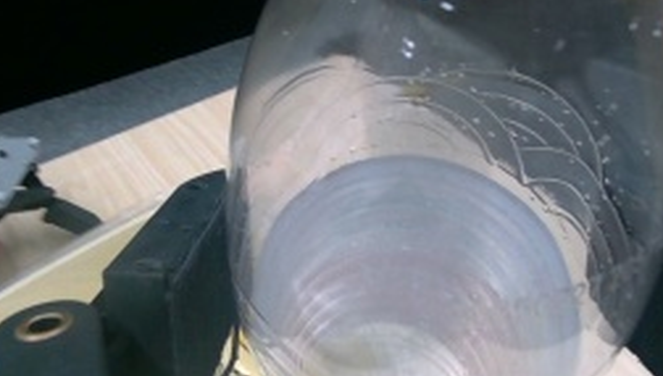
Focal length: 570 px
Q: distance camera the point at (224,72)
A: approximately 1465 mm
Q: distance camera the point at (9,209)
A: approximately 420 mm
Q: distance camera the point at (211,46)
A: approximately 1524 mm
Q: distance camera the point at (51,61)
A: approximately 1274 mm
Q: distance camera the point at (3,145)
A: approximately 366 mm
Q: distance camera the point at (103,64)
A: approximately 1356 mm
